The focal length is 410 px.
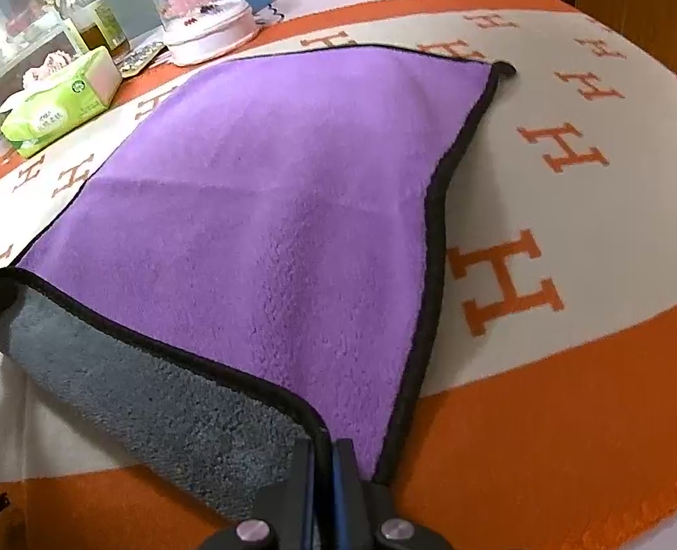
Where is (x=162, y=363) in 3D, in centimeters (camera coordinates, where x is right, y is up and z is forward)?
(-7.4, -3.5, 15.5)

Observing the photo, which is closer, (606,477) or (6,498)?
(606,477)

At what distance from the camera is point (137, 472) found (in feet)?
0.476

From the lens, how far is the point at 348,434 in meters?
0.138

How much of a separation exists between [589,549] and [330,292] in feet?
0.489

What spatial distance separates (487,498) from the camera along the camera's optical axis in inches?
4.72

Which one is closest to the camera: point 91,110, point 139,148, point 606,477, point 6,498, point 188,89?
point 606,477

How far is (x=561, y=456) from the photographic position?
4.83 inches

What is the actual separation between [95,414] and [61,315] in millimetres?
63

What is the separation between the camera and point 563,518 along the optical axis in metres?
0.109

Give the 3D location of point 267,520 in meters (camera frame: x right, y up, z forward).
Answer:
(-0.015, -0.053, 0.076)

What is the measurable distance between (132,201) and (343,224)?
152 mm

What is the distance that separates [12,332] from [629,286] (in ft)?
1.109

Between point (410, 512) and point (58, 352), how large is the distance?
18.5 centimetres

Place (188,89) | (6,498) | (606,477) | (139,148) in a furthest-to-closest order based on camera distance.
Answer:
(188,89) > (139,148) > (6,498) > (606,477)

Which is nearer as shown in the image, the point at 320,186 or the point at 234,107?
the point at 320,186

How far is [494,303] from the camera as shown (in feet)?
0.540

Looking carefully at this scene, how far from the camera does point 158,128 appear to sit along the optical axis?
0.979 ft

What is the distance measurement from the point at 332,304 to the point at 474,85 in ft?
0.652

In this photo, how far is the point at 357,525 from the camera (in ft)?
0.232

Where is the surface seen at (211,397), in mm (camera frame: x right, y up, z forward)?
(-48, -45, 142)

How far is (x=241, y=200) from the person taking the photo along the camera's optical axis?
22.0 cm
